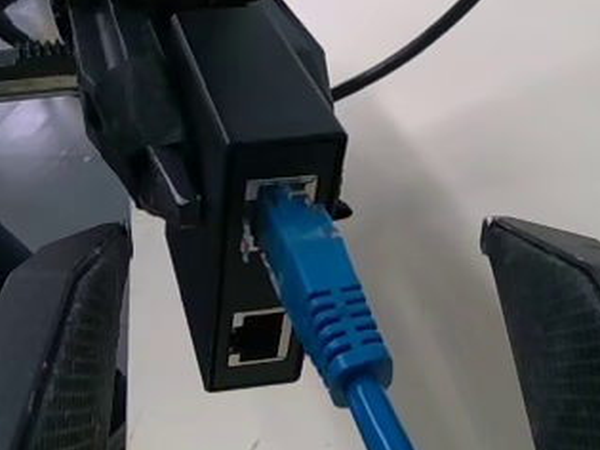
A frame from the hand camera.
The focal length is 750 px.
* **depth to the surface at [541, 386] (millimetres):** 90
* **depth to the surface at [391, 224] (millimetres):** 278
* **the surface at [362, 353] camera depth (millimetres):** 93
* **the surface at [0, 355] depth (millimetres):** 67
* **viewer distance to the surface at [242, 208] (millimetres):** 118
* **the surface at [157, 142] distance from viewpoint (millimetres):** 125
